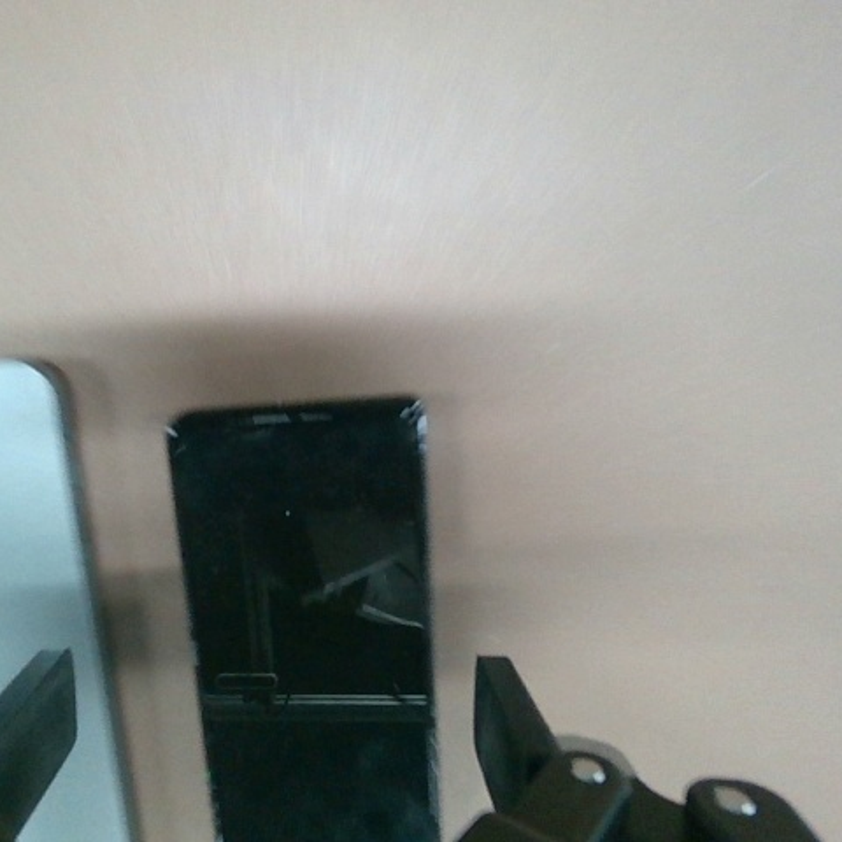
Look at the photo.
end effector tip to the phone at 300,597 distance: 4 cm
